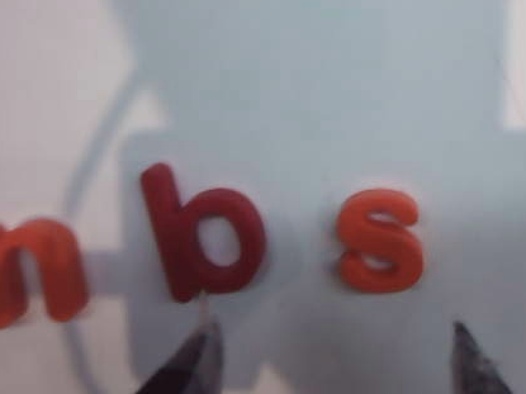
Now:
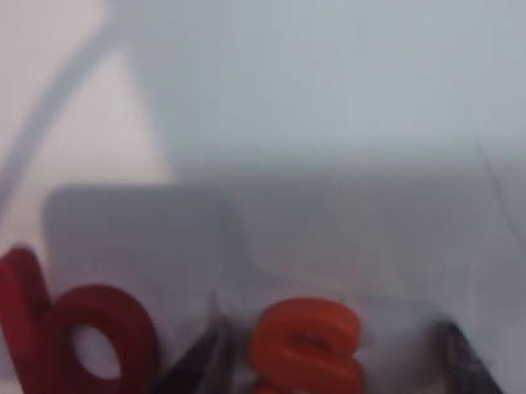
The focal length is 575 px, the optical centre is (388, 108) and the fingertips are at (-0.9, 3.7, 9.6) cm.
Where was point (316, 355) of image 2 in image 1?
[387, 228]
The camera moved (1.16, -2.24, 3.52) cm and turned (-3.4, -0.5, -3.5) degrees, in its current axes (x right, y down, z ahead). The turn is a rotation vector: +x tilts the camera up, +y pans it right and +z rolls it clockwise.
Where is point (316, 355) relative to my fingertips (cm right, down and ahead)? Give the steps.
In image 1: (387, 228)
Lens distortion: small
Without the rotation = (387, 228) rotated by (3.4, 0.5, 3.5) degrees = (386, 193)
Shift in y = 193 − 355 = -162 px
Pixels from centre = 193 − 108 = 85 px
Depth = (focal length × move down − pixels from centre × move ahead) ÷ shift = (575 × (-2.24) − 85 × 3.52) ÷ (-162) = (-1288 − 299.2) ÷ (-162) = -1587.2 ÷ (-162) = 9.8 cm
Right of the camera = (x − centre x) × depth ÷ focal length = (316 − 388) × 9.8 ÷ 575 = -1.2 cm
Down from the camera = (y − centre y) × depth ÷ focal length = (355 − 108) × 9.8 ÷ 575 = 4.2 cm
From the fingertips = (right, down, depth) − fingertips = (-1.2, 4.2, 9.8) − (-0.9, 3.7, 9.6) = (-0.3, 0.5, 0.2) cm
Is that point where the fingertips would close? yes
